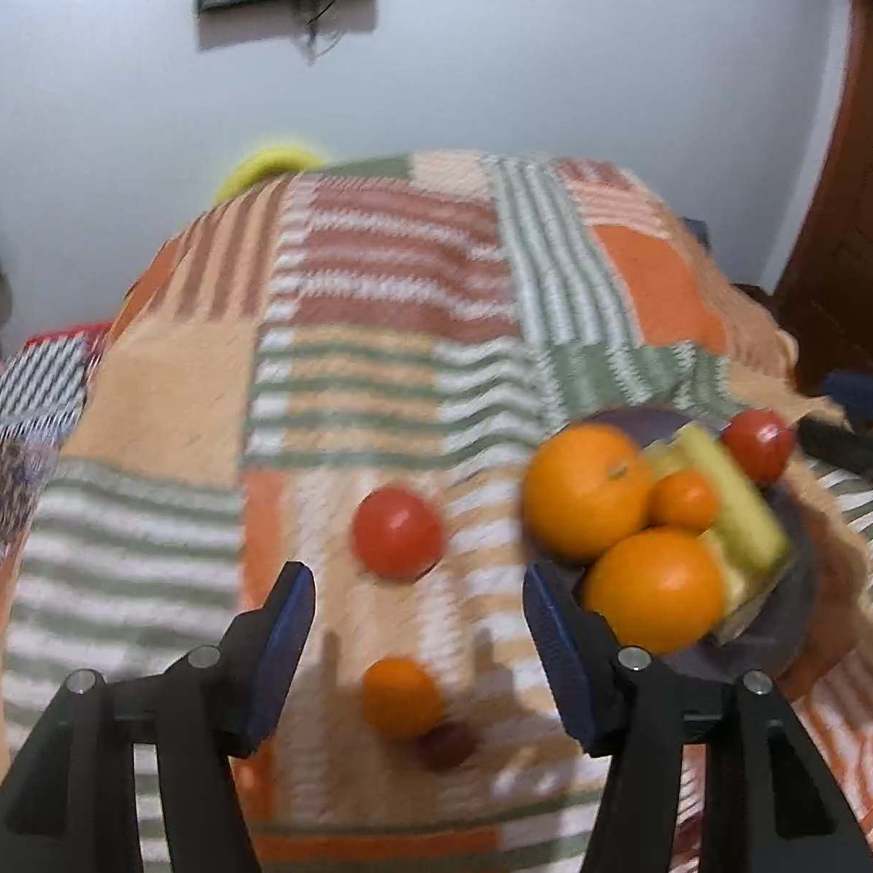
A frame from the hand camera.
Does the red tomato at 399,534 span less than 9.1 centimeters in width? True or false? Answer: true
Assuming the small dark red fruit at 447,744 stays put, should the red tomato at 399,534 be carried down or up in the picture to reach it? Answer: down
